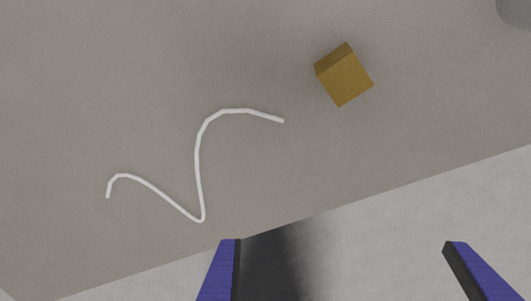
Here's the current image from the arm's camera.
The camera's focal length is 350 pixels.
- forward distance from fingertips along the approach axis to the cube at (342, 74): 8 inches
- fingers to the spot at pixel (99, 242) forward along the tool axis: 10 inches
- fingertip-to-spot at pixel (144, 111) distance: 12 inches
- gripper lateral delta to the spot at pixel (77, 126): 9 inches left
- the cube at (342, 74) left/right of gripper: right
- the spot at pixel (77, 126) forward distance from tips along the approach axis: 10 inches
